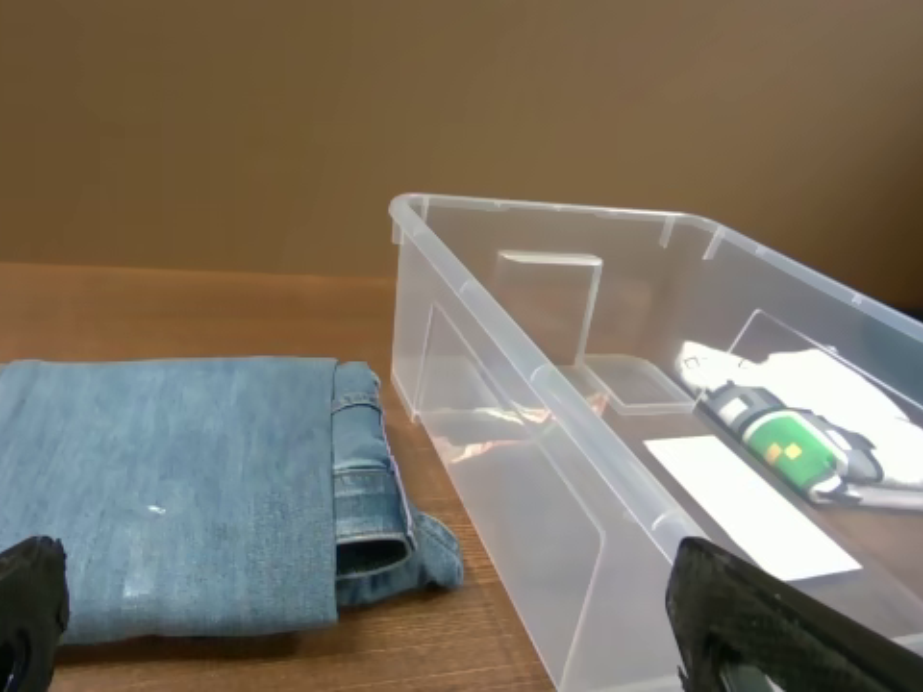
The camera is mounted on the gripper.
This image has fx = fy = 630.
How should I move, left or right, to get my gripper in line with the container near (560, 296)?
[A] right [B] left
A
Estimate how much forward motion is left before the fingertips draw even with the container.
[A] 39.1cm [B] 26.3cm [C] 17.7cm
A
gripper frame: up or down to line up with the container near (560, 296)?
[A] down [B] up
A
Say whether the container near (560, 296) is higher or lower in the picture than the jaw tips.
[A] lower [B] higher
B
